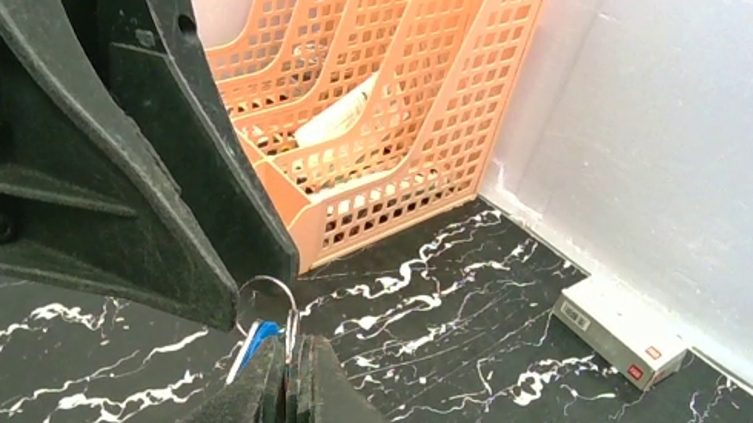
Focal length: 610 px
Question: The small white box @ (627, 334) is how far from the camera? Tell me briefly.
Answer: The camera sees the small white box @ (627, 334) at a depth of 56.2 centimeters.

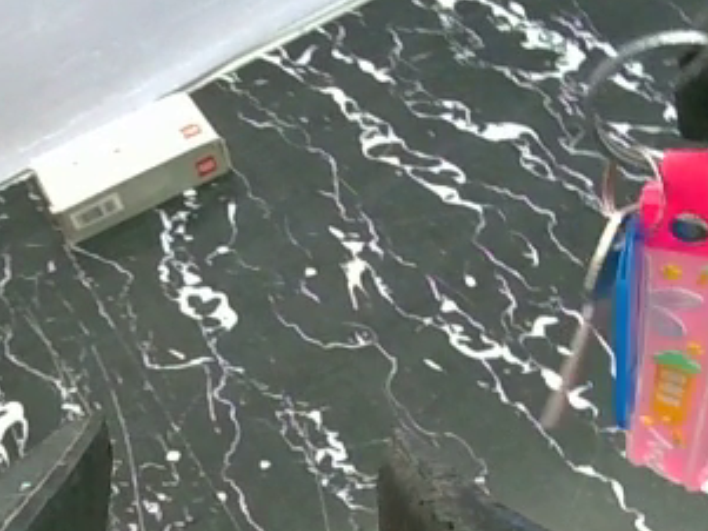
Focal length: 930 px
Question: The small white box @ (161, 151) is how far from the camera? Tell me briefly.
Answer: The camera sees the small white box @ (161, 151) at a depth of 57.2 centimeters.

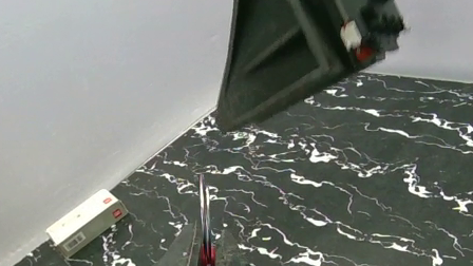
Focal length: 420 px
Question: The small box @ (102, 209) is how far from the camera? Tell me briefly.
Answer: The camera sees the small box @ (102, 209) at a depth of 62.5 centimeters.

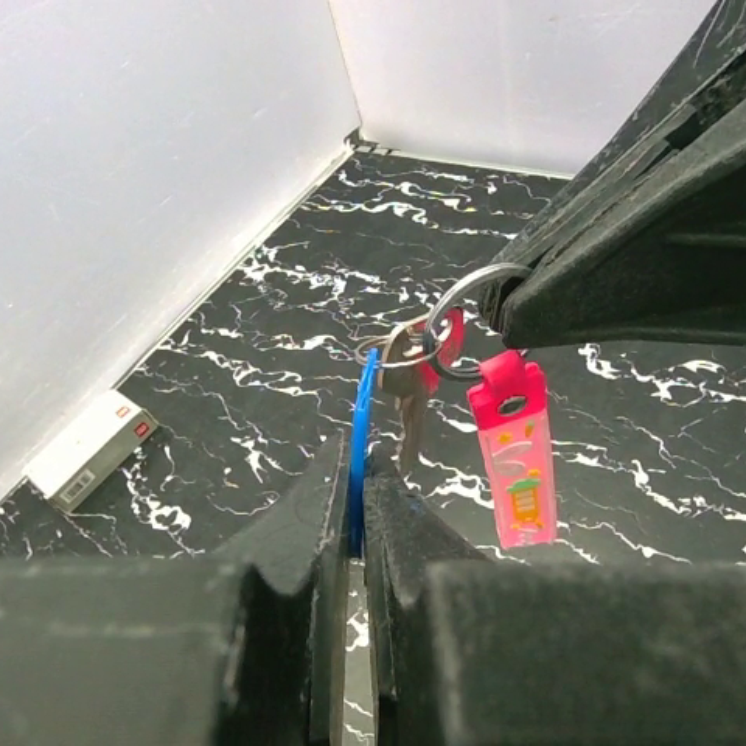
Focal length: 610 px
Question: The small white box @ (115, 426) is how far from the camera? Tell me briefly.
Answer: The camera sees the small white box @ (115, 426) at a depth of 56.6 centimeters.

